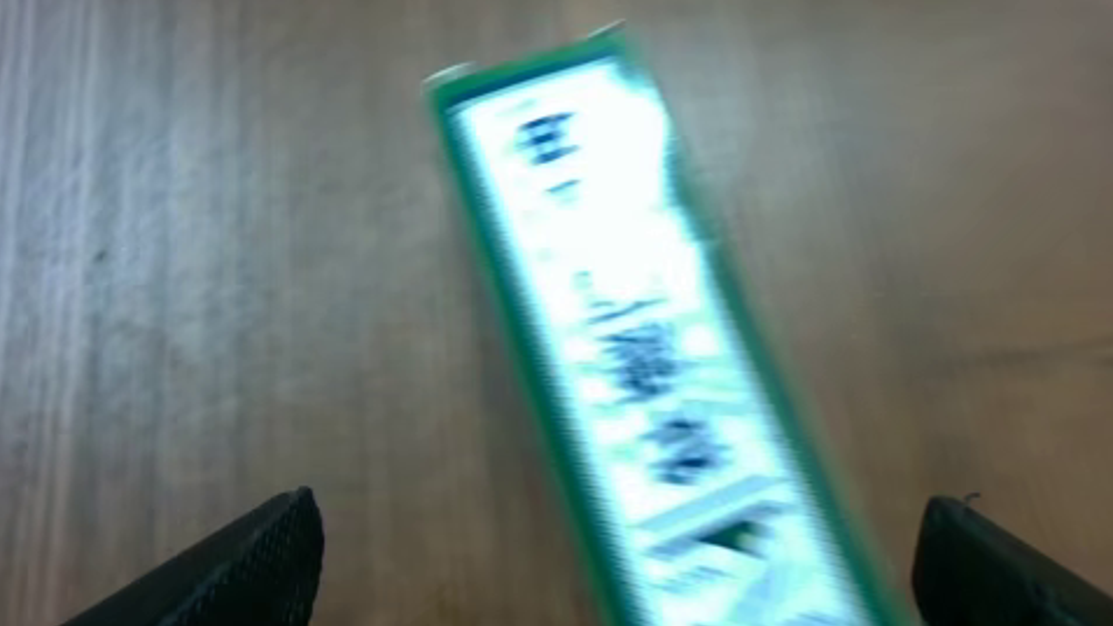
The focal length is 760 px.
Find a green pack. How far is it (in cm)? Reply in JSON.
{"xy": [743, 592], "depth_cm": 8.5}
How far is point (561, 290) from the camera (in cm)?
9.7
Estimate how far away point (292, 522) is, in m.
0.088
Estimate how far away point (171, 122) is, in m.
0.140
